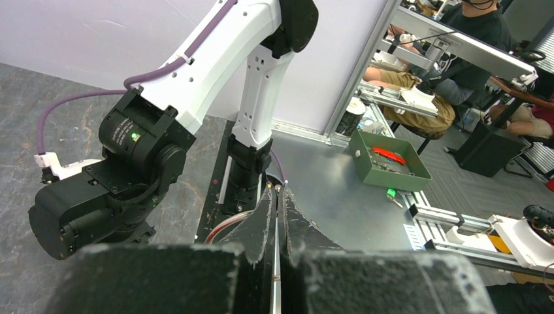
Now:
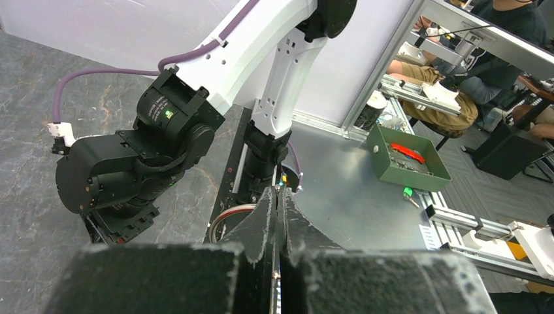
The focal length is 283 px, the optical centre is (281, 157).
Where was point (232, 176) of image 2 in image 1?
[217, 187]
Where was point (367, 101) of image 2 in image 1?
[346, 108]
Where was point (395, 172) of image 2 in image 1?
[377, 174]
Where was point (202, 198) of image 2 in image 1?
[188, 211]
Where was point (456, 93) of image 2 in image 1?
[432, 96]
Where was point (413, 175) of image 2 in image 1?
[395, 176]
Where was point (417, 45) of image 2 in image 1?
[390, 52]
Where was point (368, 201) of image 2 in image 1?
[352, 204]
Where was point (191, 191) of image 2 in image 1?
[176, 205]
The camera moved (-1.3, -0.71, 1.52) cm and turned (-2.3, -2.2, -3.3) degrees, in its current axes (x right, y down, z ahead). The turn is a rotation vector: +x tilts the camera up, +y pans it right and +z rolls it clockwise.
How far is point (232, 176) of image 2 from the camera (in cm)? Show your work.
Match in image 1: (217, 187)
Lens distortion: small
With the camera's turn undone = (217, 187) rotated by (2.3, 2.2, 3.3) degrees = (227, 172)
Disparity in x = 227 - 232 = -5 px, too small to triangulate
Estimated depth: about 62.5 cm
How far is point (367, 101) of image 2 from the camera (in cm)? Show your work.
Match in image 1: (346, 108)
Lens distortion: small
With the camera's turn undone = (346, 108) rotated by (2.3, 2.2, 3.3) degrees = (361, 100)
Disparity in x = 361 - 367 = -6 px, too small to triangulate
Estimated depth: about 83.2 cm
